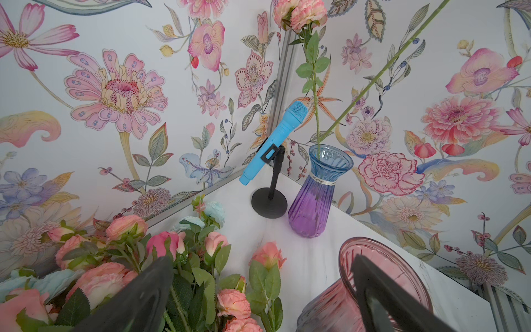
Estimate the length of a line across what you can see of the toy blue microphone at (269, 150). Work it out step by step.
Physical size ≈ 22.7 cm
Edge pixels: (246, 185), (302, 103)
Size in pixels = sqrt((302 - 246)^2 + (185 - 103)^2) = 99 px
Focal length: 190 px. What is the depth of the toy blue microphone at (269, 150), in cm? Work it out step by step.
Depth = focal length * physical size / size in pixels = 190 * 22.7 / 99 = 43.6 cm
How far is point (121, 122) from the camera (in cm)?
34.3
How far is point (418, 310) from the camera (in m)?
0.061
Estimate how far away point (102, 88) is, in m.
0.302
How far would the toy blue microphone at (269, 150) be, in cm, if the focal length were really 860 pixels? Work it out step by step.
Depth = focal length * physical size / size in pixels = 860 * 22.7 / 99 = 197.2 cm
